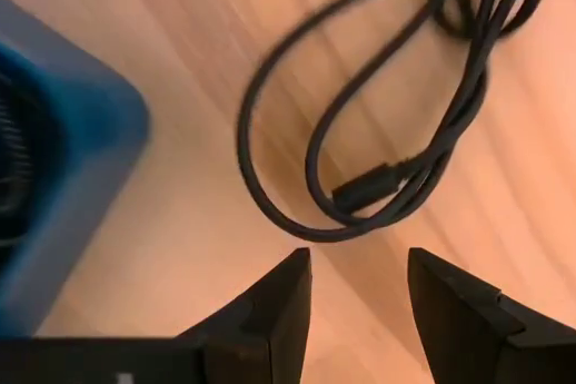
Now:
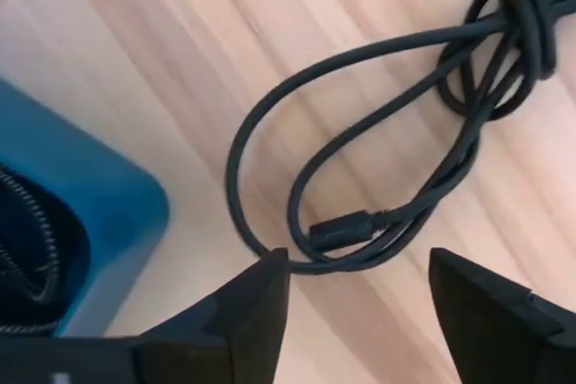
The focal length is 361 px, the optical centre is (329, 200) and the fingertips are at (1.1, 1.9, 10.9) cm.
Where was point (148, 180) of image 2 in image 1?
[124, 85]
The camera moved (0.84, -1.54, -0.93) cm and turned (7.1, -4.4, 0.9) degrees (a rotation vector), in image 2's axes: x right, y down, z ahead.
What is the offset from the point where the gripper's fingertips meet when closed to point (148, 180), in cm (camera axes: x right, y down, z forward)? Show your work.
In image 1: (124, 85)
Lens distortion: small
Without the rotation = (124, 85) rotated by (-7.1, 4.4, -0.9) degrees = (163, 139)
Parallax in y = 139 − 180 = -41 px
Pixels from centre = 139 − 200 = -61 px
Depth = (focal length × move down − pixels from centre × move ahead) / parallax = (361 × (-1.54) − (-61) × (-0.93)) / (-41) = (-555.94 − 56.73) / (-41) = -612.67 / (-41) = 14.9 cm
Right of the camera = (x − centre x) × depth / focal length = (148 − 329) × 14.9 / 361 = -7.5 cm
Down from the camera = (y − centre y) × depth / focal length = (180 − 200) × 14.9 / 361 = -0.8 cm
Offset = (right, down, depth) − fingertips = (-7.5, -0.8, 14.9) − (1.1, 1.9, 10.9) = (-8.6, -2.7, 4.0) cm
Would the fingertips close on that exact spot? no
